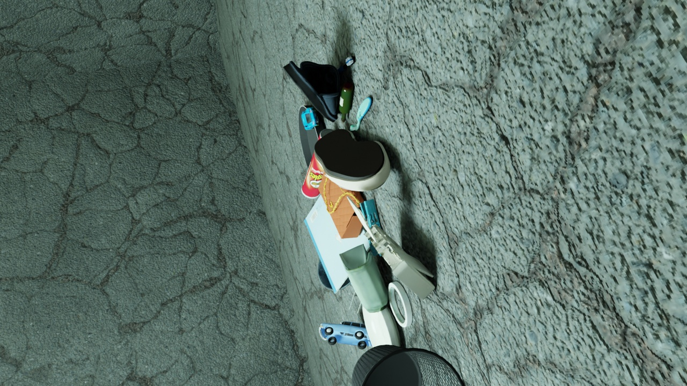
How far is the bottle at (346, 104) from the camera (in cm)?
103.2
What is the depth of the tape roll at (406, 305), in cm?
101.3
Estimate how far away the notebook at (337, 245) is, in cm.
124.0
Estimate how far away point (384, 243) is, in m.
0.820
